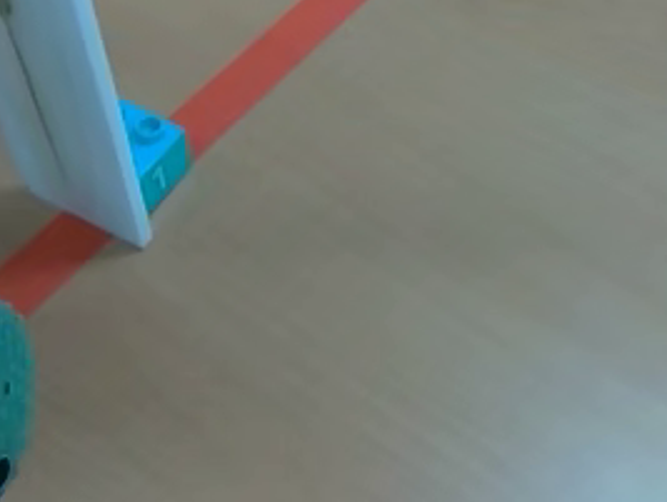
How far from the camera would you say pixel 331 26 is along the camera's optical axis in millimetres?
400

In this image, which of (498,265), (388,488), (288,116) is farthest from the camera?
(288,116)

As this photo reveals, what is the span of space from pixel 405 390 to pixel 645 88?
6.39 inches

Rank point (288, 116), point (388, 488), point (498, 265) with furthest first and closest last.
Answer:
1. point (288, 116)
2. point (498, 265)
3. point (388, 488)

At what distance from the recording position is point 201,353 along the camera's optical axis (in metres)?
0.326

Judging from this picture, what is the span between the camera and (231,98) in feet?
1.252

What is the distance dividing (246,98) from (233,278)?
3.05 inches

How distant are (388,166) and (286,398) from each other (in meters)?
0.097

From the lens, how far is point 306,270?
341mm

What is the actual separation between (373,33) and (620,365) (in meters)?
0.168

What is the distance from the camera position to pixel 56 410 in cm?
31.8

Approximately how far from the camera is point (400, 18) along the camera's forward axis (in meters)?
0.402

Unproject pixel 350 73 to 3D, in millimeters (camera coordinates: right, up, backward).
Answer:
(8, 68, -387)

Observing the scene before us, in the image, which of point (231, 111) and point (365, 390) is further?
point (231, 111)

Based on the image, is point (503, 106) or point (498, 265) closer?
point (498, 265)

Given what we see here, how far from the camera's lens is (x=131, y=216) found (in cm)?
33.2

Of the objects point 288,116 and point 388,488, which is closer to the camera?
point 388,488

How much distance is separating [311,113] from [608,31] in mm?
128

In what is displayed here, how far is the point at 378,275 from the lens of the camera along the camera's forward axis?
0.339m

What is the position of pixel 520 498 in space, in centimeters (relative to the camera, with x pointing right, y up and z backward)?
(5.7, -7.7, -29.5)

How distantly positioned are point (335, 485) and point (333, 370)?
3.9cm

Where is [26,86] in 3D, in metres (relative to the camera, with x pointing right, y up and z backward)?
(-0.086, 0.046, -0.302)

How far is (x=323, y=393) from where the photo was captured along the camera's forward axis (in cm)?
31.7
